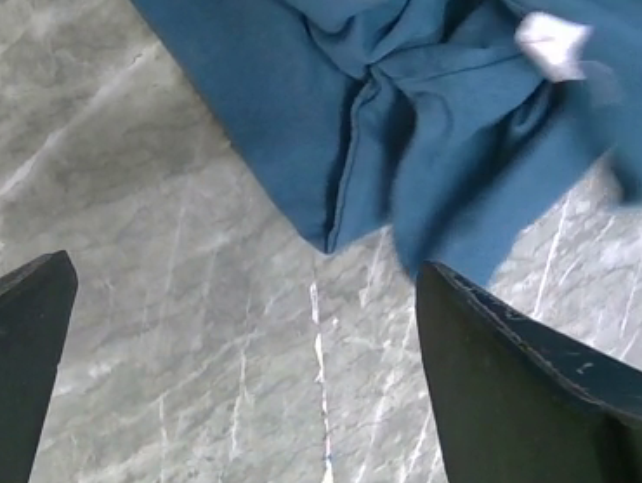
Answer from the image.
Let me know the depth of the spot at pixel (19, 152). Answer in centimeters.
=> 19.2 cm
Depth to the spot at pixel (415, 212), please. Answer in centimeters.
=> 23.8 cm
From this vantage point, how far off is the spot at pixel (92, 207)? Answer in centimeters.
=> 20.8 cm
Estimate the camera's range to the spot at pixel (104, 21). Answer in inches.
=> 7.6 in
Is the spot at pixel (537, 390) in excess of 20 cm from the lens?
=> no
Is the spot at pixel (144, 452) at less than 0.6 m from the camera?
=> yes
